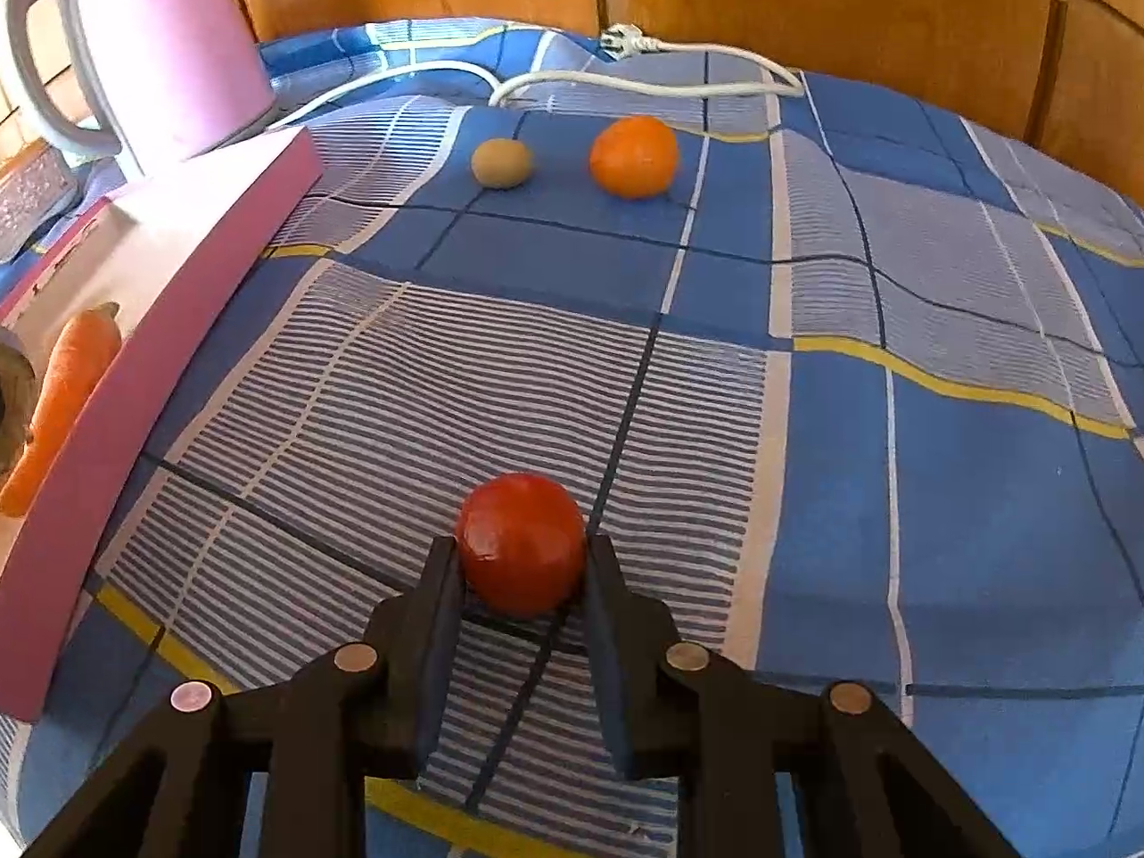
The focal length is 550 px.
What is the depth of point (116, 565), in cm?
12.9
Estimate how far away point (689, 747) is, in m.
0.062
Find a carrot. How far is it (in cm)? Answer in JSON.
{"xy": [89, 342], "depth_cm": 16.7}
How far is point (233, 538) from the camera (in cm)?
13.4
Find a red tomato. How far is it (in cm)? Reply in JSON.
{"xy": [521, 526], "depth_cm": 10.9}
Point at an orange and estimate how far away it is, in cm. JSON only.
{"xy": [634, 156], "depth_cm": 21.2}
